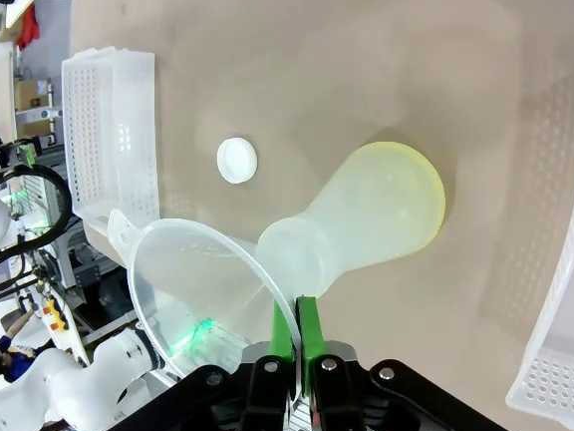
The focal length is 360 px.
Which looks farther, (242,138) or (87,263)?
(87,263)

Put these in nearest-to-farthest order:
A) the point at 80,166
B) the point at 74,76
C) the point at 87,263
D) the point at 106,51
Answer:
the point at 106,51 < the point at 74,76 < the point at 80,166 < the point at 87,263

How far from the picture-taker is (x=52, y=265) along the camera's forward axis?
1549 mm

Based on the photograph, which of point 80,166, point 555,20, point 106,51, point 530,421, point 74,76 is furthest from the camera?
point 80,166

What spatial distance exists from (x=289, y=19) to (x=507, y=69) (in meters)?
0.217

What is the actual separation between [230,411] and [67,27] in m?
3.337

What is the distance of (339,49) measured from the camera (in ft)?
1.031

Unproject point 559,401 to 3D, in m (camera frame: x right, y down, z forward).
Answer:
(0.228, 0.152, 0.208)

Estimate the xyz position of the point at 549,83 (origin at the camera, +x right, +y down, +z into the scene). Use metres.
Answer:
(0.206, -0.106, 0.216)

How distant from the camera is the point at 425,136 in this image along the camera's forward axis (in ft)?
0.960

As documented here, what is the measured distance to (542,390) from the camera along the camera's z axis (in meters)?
0.228

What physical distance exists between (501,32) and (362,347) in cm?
35.3

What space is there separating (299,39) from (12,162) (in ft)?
1.240

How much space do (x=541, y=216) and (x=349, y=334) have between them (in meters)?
0.247

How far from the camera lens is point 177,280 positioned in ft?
0.589

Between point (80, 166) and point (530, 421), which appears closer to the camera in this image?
point (530, 421)

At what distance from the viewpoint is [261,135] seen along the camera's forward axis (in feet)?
1.298

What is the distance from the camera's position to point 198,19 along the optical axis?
1.316 feet

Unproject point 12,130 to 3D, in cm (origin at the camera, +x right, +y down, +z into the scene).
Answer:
(-109.0, -34.9, 111.0)

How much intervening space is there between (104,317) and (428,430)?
97.40 inches

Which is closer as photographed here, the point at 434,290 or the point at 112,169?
the point at 434,290

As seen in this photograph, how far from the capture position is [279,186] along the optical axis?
40.0cm

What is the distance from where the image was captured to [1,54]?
113.39 inches
